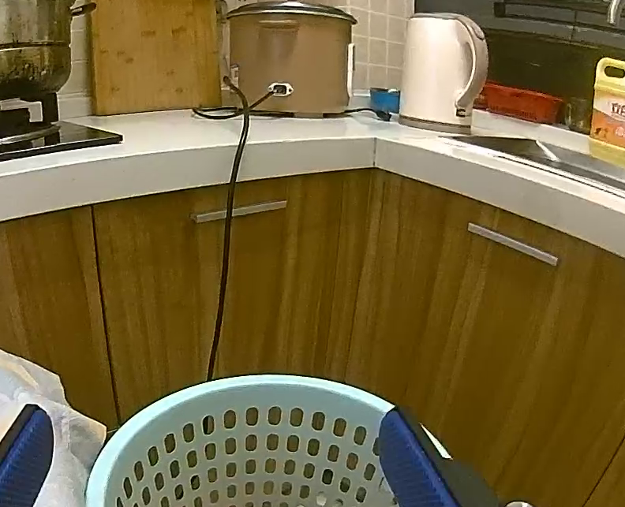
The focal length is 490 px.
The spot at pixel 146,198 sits 55.4 cm from the camera.
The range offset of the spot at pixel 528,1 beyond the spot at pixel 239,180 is 43.3 cm.
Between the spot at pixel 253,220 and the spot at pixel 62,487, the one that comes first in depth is the spot at pixel 62,487.
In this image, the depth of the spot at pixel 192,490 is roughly 40.5 cm.
